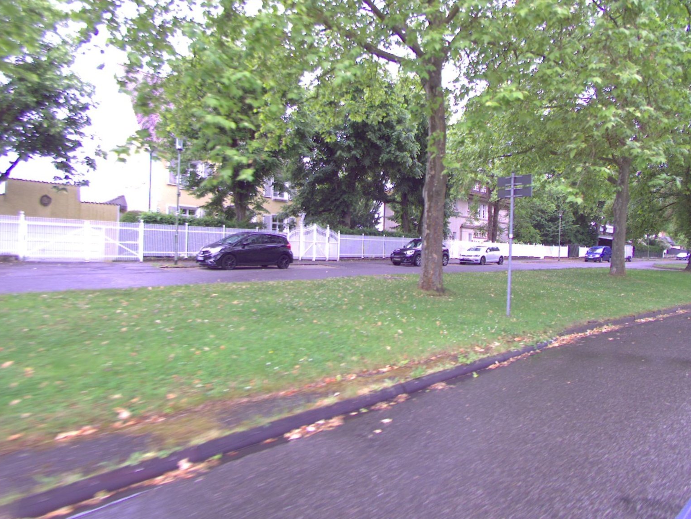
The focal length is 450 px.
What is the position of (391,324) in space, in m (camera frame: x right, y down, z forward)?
(0.78, 1.06, 7.58)

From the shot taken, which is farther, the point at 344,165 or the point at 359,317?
the point at 344,165

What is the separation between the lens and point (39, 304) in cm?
746

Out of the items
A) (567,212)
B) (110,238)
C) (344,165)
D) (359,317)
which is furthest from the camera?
(567,212)

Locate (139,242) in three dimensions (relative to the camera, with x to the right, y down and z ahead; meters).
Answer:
(-9.17, -0.72, 20.36)

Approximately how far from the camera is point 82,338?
5.68 m

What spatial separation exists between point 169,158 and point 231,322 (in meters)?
2.86

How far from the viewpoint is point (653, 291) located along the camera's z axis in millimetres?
15694

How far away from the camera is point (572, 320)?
9225 mm

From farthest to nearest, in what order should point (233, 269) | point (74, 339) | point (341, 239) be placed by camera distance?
point (341, 239) > point (233, 269) > point (74, 339)

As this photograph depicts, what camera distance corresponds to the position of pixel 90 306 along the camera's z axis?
24.7 feet

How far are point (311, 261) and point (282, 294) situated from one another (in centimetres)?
1523

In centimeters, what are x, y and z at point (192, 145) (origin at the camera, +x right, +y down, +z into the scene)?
(-235, -168, 696)

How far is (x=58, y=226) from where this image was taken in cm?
2248

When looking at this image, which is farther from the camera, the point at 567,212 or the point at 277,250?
the point at 567,212

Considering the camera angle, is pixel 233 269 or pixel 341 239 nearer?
pixel 233 269

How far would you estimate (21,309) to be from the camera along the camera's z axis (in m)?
6.99

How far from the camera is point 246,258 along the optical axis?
59.9 ft

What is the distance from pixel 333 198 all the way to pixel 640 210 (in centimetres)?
1979

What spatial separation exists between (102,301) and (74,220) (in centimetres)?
1767

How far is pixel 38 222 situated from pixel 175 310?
549 inches

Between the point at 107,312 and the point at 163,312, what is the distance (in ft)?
2.65

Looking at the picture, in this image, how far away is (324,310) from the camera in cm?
828
